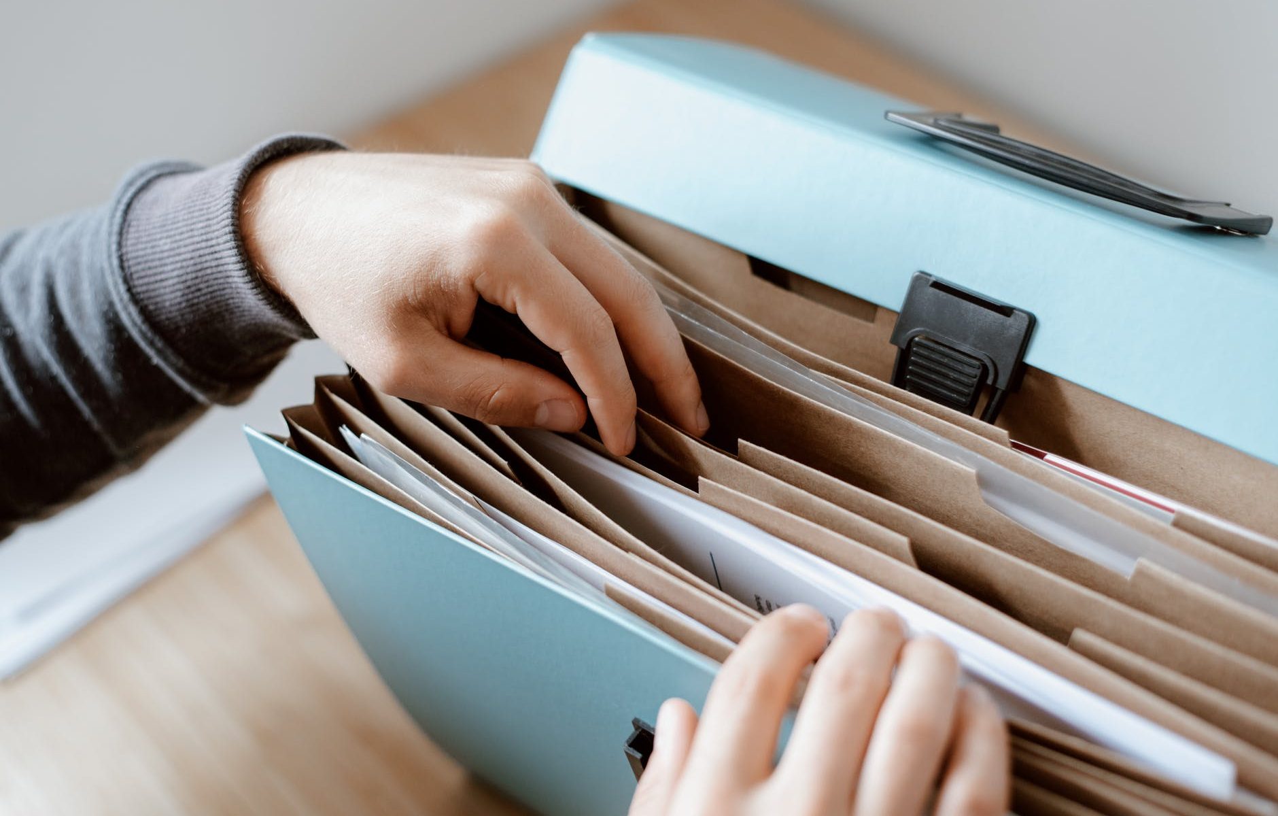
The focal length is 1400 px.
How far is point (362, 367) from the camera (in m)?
0.46
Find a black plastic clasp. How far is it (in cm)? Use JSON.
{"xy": [958, 345], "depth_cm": 46.5}
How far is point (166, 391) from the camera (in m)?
0.58
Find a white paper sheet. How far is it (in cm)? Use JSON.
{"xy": [843, 593], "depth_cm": 38.4}
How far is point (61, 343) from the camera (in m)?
0.56
